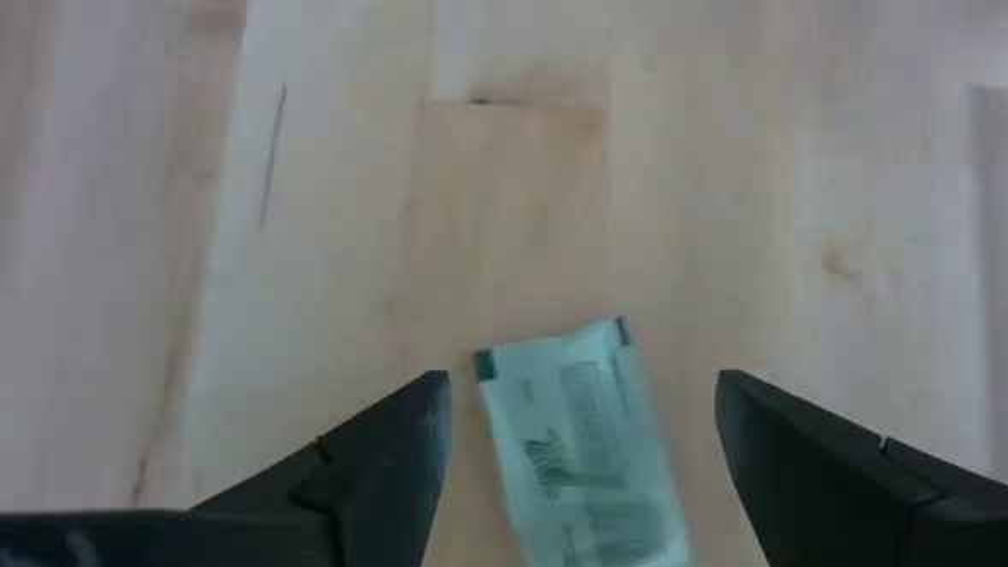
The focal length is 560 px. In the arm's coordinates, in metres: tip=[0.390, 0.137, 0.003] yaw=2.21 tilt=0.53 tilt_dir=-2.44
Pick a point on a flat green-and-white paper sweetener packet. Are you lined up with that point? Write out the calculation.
Flat green-and-white paper sweetener packet: pixel (582, 463)
Where the gripper would land: (595, 401)
Error right in the picture ~ -0.003 m
Error up in the picture ~ -0.014 m
Picture right, in the arm's axes = (cos(yaw), sin(yaw)) = (cos(2.21), sin(2.21)) = (-0.597, 0.803)
Picture up, in the arm's axes = (-sin(yaw), cos(yaw)) = (-0.803, -0.597)
Move = error right * picture right + error up * picture up = -0.003 * (-0.597, 0.803) + (-0.014) * (-0.803, -0.597) = (0.013, 0.006) m
Target = tip + move = (0.390, 0.137) + (0.013, 0.006) = (0.403, 0.143) m
Distance to move = sqrt(0.013**2 + 0.006**2) = 0.014 m
Lined up (within 0.02 m)? 0.014 < 0.02, so yes
